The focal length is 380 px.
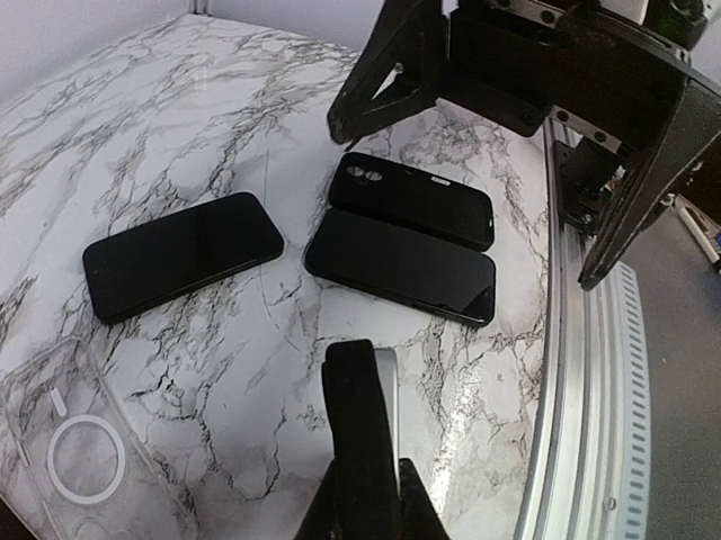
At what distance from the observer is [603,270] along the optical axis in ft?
0.303

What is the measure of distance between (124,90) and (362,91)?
42.6 centimetres

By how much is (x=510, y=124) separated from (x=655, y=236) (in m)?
0.450

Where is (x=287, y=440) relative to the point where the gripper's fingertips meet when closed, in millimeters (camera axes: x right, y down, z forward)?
(-47, 40, 109)

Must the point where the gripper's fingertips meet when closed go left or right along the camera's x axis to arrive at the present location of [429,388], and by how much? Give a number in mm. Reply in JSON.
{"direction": "right", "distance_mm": 40}

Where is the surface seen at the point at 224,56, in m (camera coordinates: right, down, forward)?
(-0.206, -0.319, 0.459)

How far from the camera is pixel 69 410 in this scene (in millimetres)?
174

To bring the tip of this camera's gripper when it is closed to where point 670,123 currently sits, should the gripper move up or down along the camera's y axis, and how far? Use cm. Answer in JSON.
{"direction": "up", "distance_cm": 10.1}

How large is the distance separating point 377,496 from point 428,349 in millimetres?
198

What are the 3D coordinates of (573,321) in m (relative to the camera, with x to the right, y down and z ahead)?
(0.185, 0.039, 0.306)

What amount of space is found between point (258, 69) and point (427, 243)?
352 millimetres

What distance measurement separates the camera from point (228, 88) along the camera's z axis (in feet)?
1.328

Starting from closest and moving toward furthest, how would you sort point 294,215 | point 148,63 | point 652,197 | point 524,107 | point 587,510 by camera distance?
point 652,197 < point 524,107 < point 587,510 < point 294,215 < point 148,63

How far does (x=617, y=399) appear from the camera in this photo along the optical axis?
10.43 inches

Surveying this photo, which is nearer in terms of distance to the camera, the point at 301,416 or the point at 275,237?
the point at 301,416

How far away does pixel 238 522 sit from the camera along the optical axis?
0.167 meters

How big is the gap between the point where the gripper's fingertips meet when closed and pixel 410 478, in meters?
0.018

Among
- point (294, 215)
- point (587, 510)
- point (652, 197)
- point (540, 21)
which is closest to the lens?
point (652, 197)

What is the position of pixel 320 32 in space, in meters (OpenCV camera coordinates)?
(-0.089, -0.467, 0.616)

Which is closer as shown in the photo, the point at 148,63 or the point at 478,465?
the point at 478,465

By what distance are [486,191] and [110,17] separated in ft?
2.174

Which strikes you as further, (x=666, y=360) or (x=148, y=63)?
(x=148, y=63)

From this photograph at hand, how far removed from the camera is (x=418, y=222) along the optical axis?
31.5 cm

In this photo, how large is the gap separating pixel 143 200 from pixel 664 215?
28.24 inches

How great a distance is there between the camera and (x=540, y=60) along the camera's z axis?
0.421 ft

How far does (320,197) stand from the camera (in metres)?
0.321

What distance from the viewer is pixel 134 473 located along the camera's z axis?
166mm
